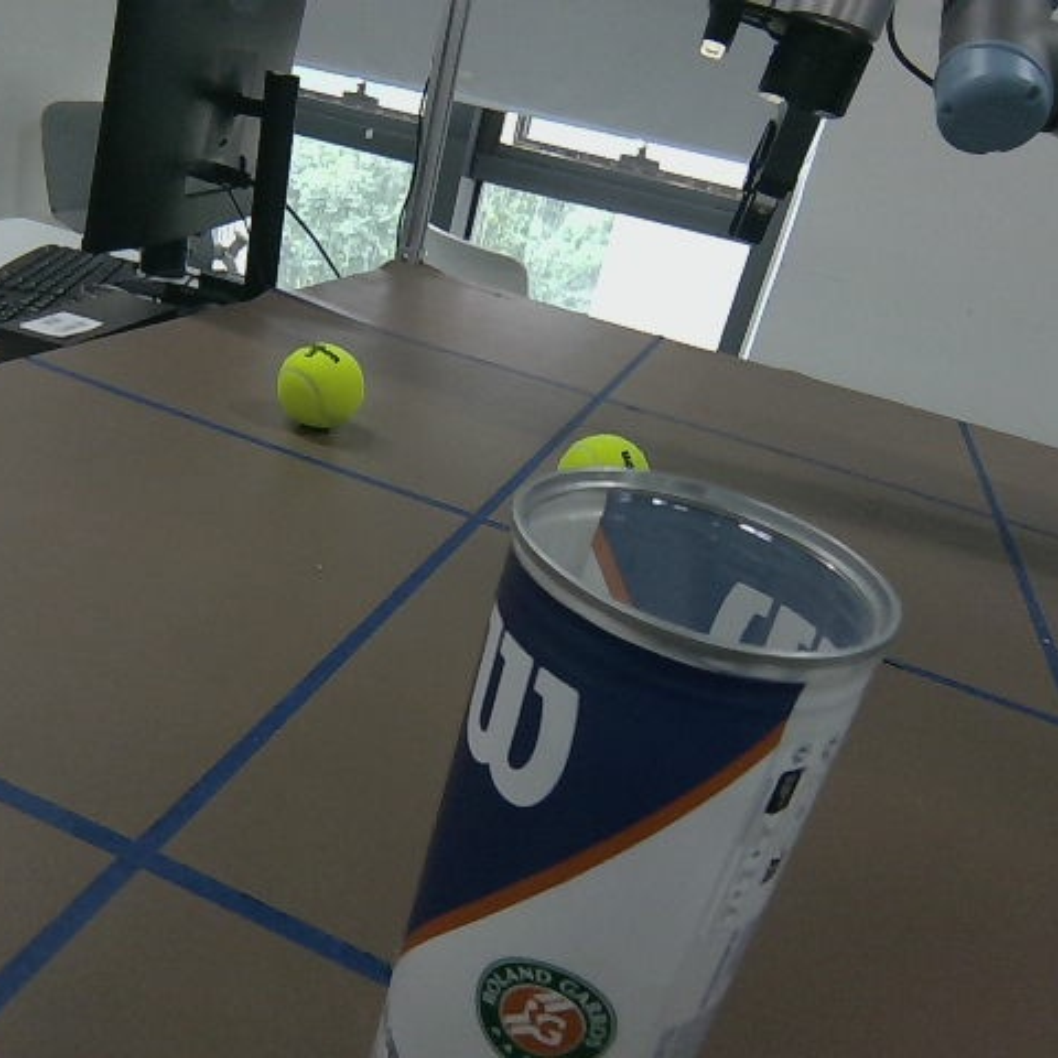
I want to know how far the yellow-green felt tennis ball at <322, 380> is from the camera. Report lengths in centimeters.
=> 78.3cm.
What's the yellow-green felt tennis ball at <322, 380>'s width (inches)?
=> 2.6in.
